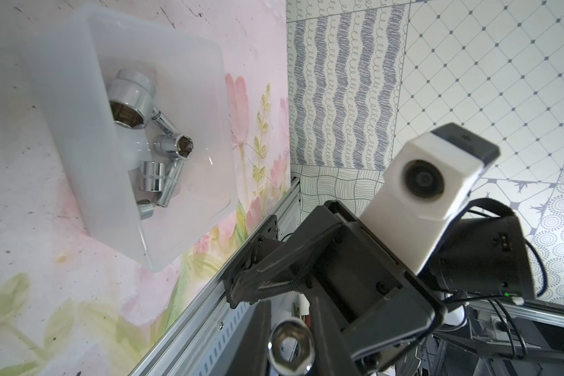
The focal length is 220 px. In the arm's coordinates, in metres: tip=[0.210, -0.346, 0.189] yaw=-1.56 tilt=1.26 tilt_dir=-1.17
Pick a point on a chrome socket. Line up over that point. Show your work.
Chrome socket: at (291, 348)
Where the gripper would land: (47, 258)
Gap right in the picture ≈ -0.026 m (measured in the arm's xy plane; from this camera angle, the point appears right of the landing spot)
Gap up in the picture ≈ 0.007 m (measured in the arm's xy plane; from this camera angle, the point appears below the landing spot)
Picture right, in the arm's axes = (cos(yaw), sin(yaw)) = (cos(-1.56), sin(-1.56)) = (0.011, -1.000)
Picture up, in the arm's axes = (-sin(yaw), cos(yaw)) = (1.000, 0.011)
Move = gap right × picture right + gap up × picture up = -0.026 × (0.011, -1.000) + 0.007 × (1.000, 0.011) = (0.007, 0.026) m
Goal = tip + move = (0.210, -0.346) + (0.007, 0.026) = (0.217, -0.320) m
Distance to move = √(0.007² + 0.026²) = 0.027 m
Already lined up (within 0.02 m)? 0.027 ≥ 0.02, so no
